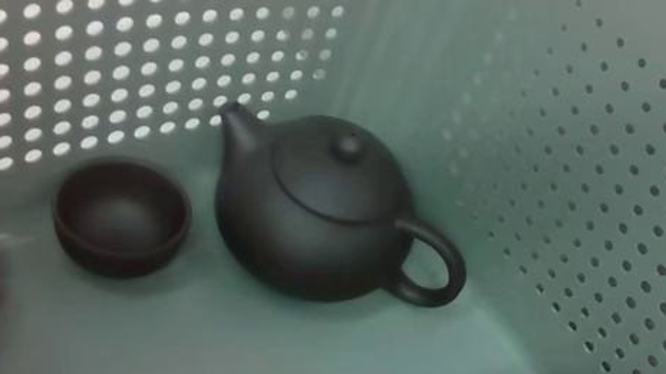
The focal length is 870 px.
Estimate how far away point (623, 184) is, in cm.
30.4
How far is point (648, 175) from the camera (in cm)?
29.4
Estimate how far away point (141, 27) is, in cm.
29.6
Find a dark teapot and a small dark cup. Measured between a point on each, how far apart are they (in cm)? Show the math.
Dark teapot: at (316, 218), depth ≈ 31.7 cm
Small dark cup: at (121, 212), depth ≈ 32.4 cm
Gap across the image ≈ 7.3 cm
Depth gap = 32.4 − 31.7 = 0.7 cm
Distance = √(gap across the image² + depth gap²) = √(7.3² + 0.7²) = 7.3 cm
